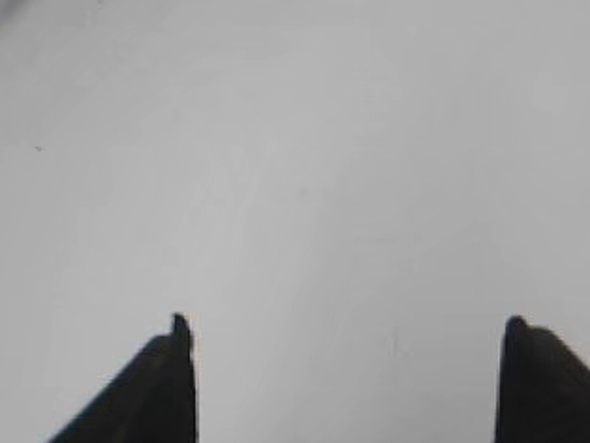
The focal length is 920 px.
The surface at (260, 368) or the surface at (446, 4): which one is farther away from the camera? surface at (446, 4)
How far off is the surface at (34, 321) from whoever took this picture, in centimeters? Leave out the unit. 36.5
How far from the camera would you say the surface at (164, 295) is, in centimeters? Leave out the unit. 37.5
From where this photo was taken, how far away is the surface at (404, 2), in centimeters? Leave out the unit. 47.4
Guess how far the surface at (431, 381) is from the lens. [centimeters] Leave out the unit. 36.2
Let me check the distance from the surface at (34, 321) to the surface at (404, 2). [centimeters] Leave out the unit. 24.4
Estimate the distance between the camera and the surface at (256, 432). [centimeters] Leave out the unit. 34.7
